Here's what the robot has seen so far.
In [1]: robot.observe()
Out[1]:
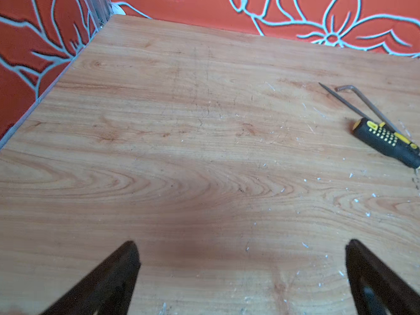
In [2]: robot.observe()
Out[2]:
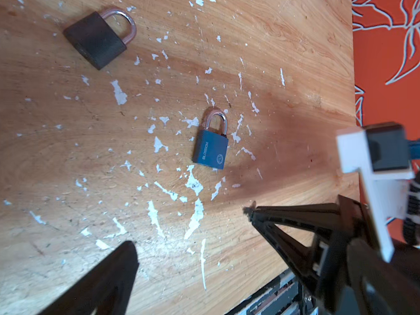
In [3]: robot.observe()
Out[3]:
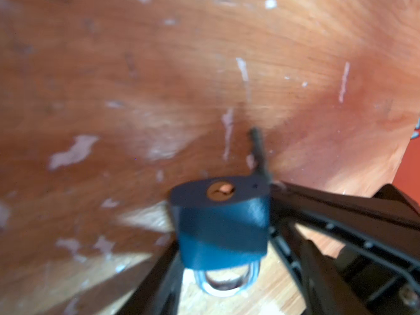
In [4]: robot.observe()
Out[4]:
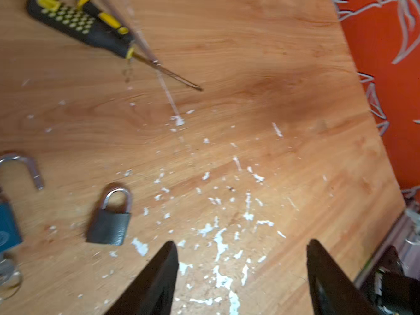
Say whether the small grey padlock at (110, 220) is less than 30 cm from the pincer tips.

yes

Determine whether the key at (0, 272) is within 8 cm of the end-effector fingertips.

no

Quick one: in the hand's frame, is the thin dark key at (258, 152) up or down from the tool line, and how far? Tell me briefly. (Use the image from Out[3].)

Should be 2.7 cm up.

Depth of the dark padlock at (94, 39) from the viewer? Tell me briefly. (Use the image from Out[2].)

Depth: 16.3 cm.

